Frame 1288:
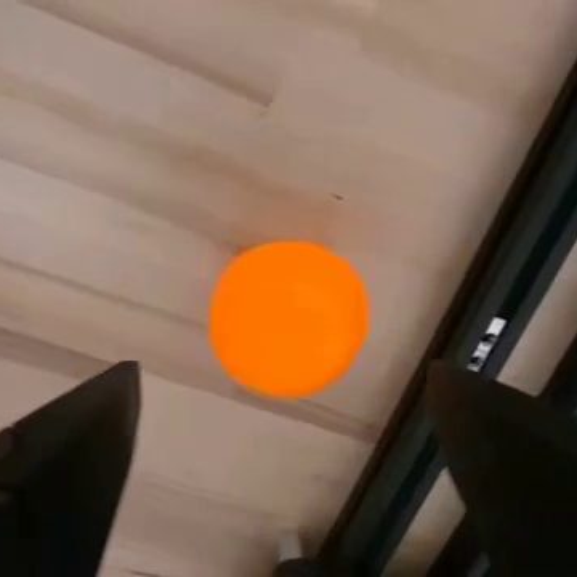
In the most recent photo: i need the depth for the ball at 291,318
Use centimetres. 16 cm.
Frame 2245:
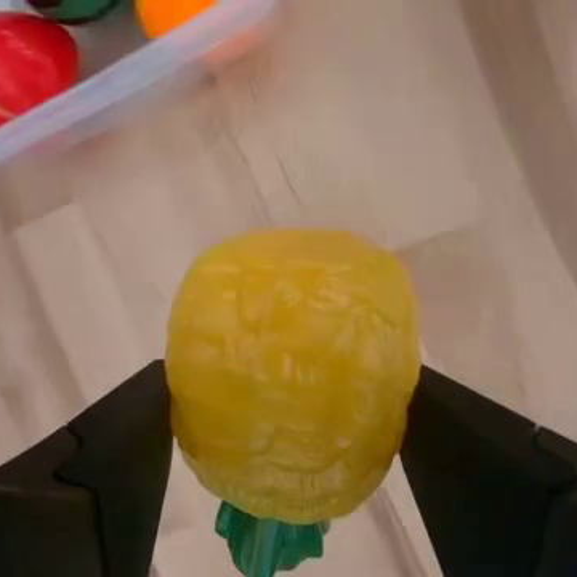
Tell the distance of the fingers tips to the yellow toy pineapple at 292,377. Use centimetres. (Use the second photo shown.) 3 cm.
